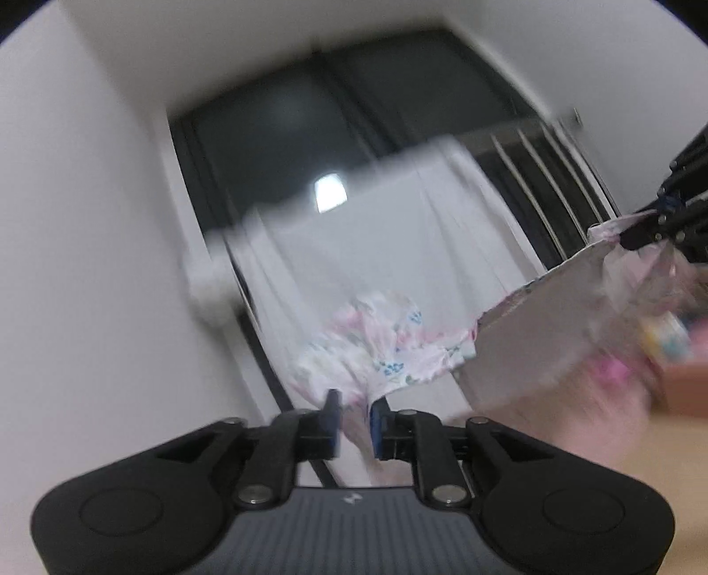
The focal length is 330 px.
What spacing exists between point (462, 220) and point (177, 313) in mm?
770

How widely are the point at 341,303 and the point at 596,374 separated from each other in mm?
693

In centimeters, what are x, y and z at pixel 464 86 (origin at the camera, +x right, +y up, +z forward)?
(48.4, 101.8, 110.6)

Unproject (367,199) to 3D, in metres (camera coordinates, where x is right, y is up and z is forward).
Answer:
(0.039, 0.328, 0.861)

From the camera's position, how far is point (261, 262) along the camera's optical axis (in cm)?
80.3

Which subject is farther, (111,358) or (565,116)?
(565,116)

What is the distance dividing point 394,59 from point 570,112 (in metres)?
0.798

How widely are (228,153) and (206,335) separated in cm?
72.3

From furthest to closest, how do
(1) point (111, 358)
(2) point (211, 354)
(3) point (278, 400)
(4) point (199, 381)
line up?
1. (3) point (278, 400)
2. (2) point (211, 354)
3. (4) point (199, 381)
4. (1) point (111, 358)

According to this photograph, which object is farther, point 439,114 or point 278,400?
point 439,114

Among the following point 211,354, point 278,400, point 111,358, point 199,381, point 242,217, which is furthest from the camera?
point 242,217

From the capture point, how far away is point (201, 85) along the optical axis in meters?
1.066

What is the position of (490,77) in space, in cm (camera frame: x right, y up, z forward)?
(63.4, 112.0, 111.2)

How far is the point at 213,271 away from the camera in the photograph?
0.751 m

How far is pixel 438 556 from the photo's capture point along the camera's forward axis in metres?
0.041

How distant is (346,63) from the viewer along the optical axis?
111.8 centimetres

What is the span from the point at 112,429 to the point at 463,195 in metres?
0.963

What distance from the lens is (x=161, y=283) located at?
689 millimetres

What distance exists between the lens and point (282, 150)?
3.480 ft

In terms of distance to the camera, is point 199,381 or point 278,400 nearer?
point 199,381

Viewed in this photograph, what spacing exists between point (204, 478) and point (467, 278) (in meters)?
0.822

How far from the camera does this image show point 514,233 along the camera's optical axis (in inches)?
31.99

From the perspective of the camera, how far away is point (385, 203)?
858 mm
